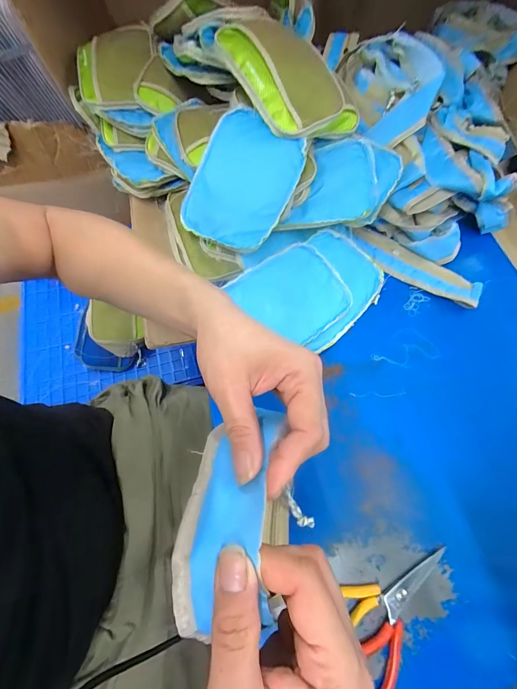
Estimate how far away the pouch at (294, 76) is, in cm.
47.5
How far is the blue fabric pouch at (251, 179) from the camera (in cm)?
45.7
